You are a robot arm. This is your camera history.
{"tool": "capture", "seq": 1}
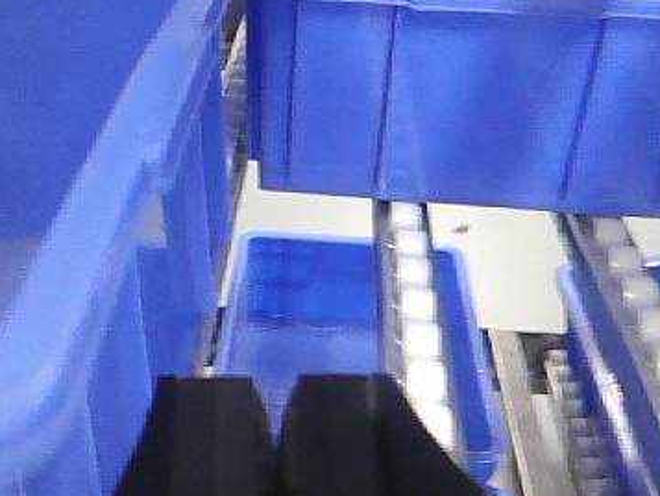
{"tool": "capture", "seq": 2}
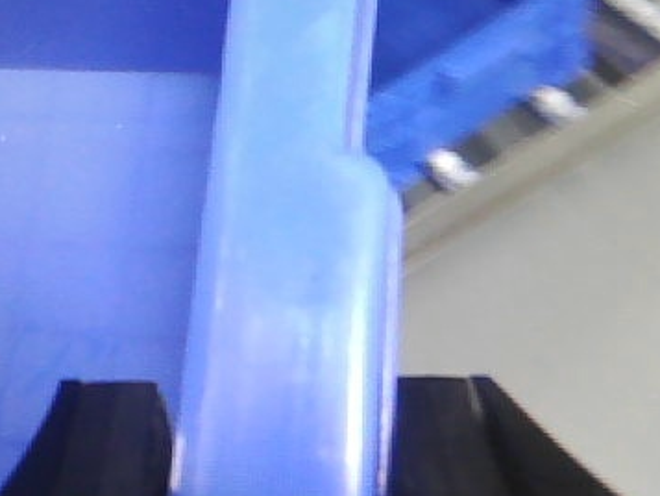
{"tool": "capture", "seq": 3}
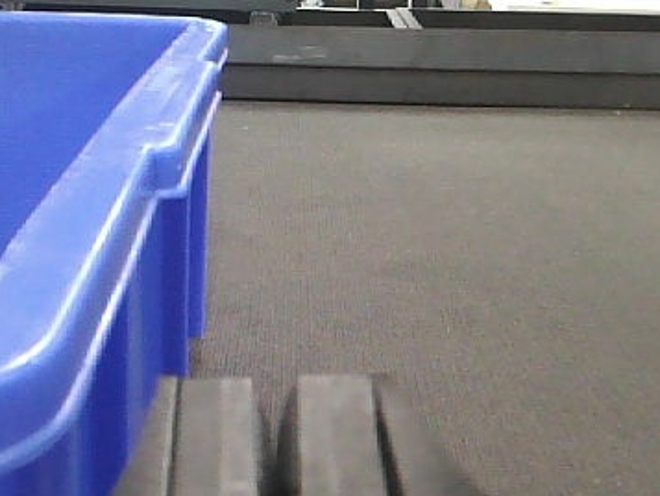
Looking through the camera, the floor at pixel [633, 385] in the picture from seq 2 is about 123.7 centimetres away.
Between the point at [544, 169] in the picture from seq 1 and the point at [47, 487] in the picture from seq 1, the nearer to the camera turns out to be the point at [47, 487] in the picture from seq 1.
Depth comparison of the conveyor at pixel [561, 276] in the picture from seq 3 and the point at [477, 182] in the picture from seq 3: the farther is the point at [477, 182] in the picture from seq 3.
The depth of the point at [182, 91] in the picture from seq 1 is 31.7 centimetres.
